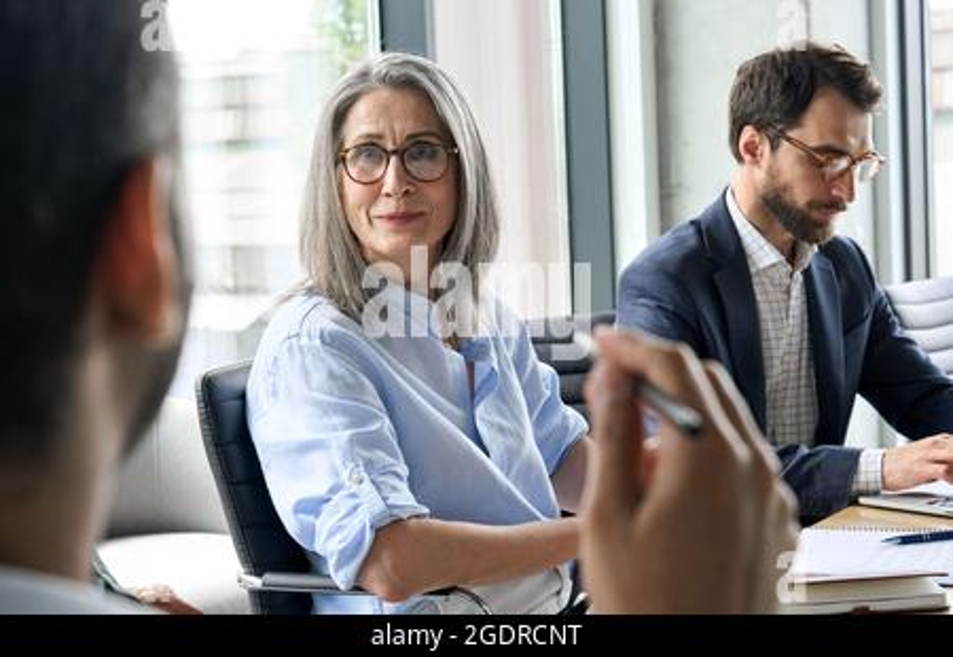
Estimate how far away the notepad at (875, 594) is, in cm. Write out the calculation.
Edge pixels: (780, 598), (946, 593)
Real span ≈ 14.6 cm
Apparent span = √((946 − 780)² + (598 − 593)²) = 166 px
Focal length ≈ 2100 px
Distance from the camera = focal length × real span ÷ apparent span = 2100 × 14.6 ÷ 166 = 184.7 cm
